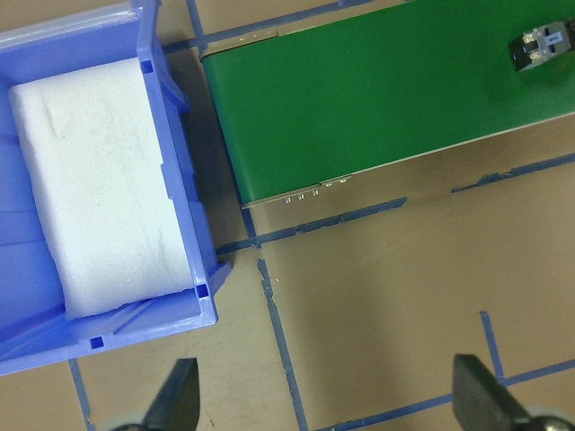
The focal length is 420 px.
Prompt: Along the approach vector, what's the offset from the TCP to the blue bin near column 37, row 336?
Response: approximately 23.4 cm

Prompt: Where's the blue bin relative to the claw, left or right?
Response: left

